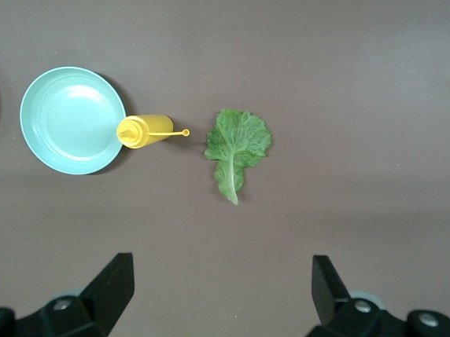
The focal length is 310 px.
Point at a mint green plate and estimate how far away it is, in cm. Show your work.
Pixel: (71, 110)
Edge pixels: (65, 172), (78, 68)
Apparent size = √((78 − 65)² + (172 − 68)²) = 105 px
True size ≈ 19.7 cm
Depth = focal length × true size ÷ apparent size = 310 × 19.7 ÷ 105 = 58.2 cm
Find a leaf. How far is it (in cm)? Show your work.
Pixel: (239, 140)
Edge pixels: (215, 179), (253, 114)
Apparent size = √((253 − 215)² + (179 − 114)²) = 75 px
True size ≈ 14.1 cm
Depth = focal length × true size ÷ apparent size = 310 × 14.1 ÷ 75 = 58.3 cm
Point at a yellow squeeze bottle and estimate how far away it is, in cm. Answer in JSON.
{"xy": [142, 130], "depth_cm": 43.1}
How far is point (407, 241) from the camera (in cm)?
60.0
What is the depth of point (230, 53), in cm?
55.6
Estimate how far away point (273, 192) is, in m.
0.593
